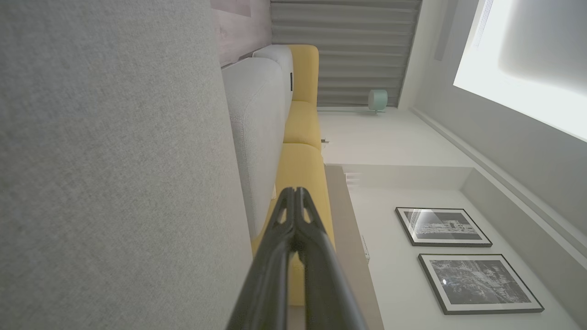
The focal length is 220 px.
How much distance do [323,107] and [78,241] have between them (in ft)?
12.85

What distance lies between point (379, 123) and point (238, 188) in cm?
309.4

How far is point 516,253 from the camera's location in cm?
162.3

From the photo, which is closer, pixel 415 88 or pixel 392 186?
pixel 392 186

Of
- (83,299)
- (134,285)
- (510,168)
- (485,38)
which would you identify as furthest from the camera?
(485,38)

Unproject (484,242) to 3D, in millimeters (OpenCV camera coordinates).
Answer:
(1463, 520, 1655)

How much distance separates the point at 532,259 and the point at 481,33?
2.46 metres

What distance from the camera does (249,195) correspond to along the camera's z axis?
75.4 centimetres

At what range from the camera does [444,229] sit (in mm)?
1766

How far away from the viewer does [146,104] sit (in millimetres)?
175

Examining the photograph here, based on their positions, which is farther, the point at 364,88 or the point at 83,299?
the point at 364,88

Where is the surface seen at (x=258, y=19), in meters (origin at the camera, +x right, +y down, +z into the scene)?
(-0.366, -1.651, 2.351)

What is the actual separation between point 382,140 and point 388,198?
0.84 metres

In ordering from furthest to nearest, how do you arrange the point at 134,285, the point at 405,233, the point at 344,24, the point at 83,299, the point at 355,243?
the point at 344,24 → the point at 405,233 → the point at 355,243 → the point at 134,285 → the point at 83,299

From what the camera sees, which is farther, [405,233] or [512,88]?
[512,88]

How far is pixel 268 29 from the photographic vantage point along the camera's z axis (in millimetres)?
2946

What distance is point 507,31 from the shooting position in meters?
2.18

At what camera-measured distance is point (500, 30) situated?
226.6 cm

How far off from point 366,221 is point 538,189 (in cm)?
141.6

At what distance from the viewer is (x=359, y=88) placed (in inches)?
146.23

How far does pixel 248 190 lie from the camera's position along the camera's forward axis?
0.74 metres

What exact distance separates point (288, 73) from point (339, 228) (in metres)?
1.29

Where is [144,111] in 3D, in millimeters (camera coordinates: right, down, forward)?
(-116, -49, 172)
